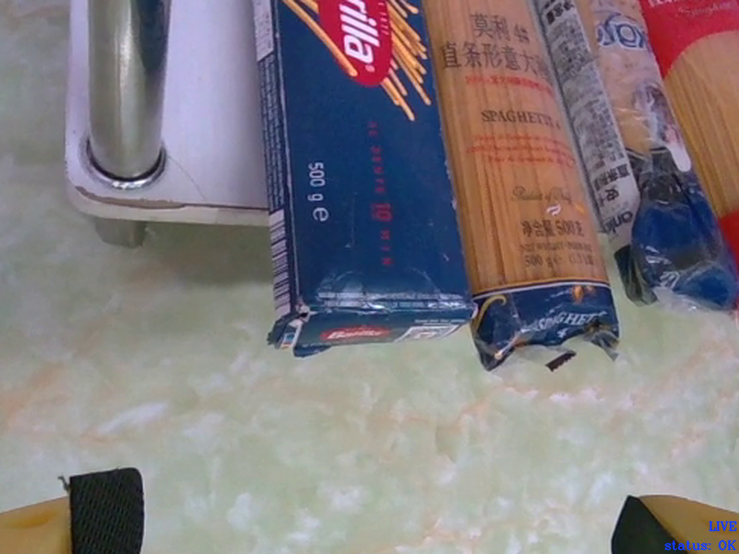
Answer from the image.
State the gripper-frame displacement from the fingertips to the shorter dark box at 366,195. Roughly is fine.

left by 0 cm, up by 0 cm, forward by 14 cm

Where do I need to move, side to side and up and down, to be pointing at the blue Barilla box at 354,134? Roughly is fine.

left by 1 cm, up by 2 cm

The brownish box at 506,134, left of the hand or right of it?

right

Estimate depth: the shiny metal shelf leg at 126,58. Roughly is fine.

about 16 cm

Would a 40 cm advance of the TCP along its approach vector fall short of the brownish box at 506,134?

no

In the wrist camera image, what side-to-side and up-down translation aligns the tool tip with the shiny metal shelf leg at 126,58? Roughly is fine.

left by 7 cm, up by 5 cm

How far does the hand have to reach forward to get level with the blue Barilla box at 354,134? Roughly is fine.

about 16 cm

